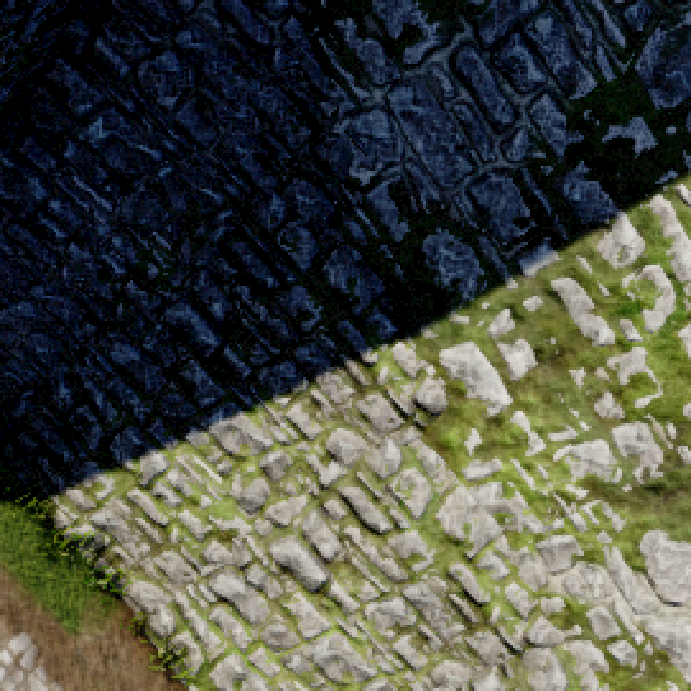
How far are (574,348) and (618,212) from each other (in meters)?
1.71

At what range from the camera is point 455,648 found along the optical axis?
39.0 feet

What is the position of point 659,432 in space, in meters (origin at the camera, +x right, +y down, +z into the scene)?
(3.84, 1.09, 10.51)

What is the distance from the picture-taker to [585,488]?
11.0 metres

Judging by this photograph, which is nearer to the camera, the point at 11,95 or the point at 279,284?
the point at 11,95

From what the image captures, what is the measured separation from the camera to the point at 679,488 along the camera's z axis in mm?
10722

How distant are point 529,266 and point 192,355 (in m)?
4.43

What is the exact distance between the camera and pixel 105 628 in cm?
1115

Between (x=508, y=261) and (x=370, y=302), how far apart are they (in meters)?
1.75

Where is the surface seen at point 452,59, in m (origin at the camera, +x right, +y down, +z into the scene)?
(1.15, -3.19, 9.37)

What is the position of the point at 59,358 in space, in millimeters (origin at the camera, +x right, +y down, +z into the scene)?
(-3951, 183, 10874)

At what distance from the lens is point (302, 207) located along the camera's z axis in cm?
1018

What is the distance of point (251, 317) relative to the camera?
414 inches

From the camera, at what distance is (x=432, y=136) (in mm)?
9712

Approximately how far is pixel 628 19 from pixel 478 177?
2.19 m

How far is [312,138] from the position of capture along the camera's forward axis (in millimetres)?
9963

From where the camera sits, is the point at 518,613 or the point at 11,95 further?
the point at 518,613

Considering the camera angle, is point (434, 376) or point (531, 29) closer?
point (531, 29)

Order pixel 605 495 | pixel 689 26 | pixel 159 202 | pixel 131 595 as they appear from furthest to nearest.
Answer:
pixel 131 595, pixel 605 495, pixel 159 202, pixel 689 26

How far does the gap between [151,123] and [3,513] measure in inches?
218

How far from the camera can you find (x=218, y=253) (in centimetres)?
1038

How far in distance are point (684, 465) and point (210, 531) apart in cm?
634

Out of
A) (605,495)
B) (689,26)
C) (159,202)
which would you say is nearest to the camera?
(689,26)
